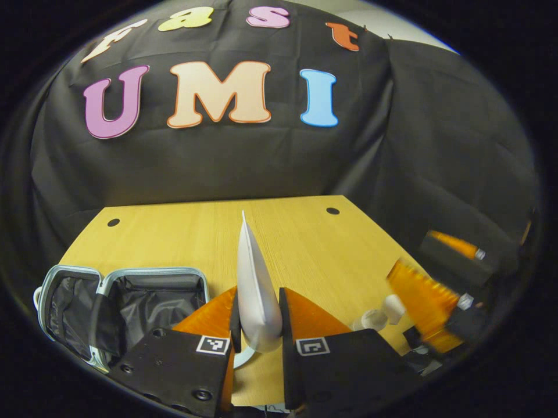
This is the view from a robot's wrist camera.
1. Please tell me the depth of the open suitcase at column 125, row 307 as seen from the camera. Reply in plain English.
Measured from the camera, the open suitcase at column 125, row 307 is 23.6 cm away.
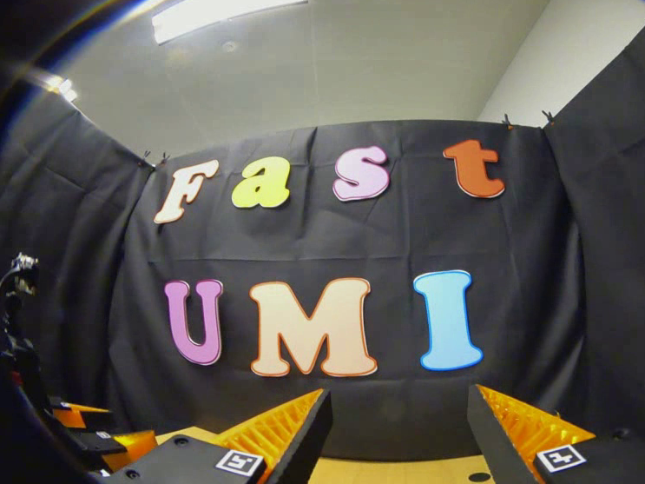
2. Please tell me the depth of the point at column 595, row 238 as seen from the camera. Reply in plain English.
Measured from the camera, the point at column 595, row 238 is 54.2 cm away.
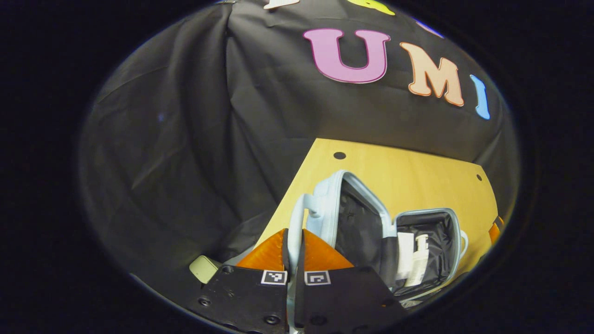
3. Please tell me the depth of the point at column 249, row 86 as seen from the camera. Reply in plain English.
Measured from the camera, the point at column 249, row 86 is 60.1 cm away.
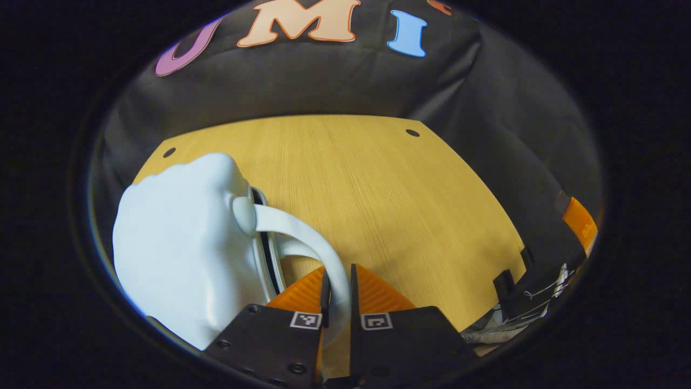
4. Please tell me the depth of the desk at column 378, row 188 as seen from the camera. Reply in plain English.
Measured from the camera, the desk at column 378, row 188 is 34.2 cm away.
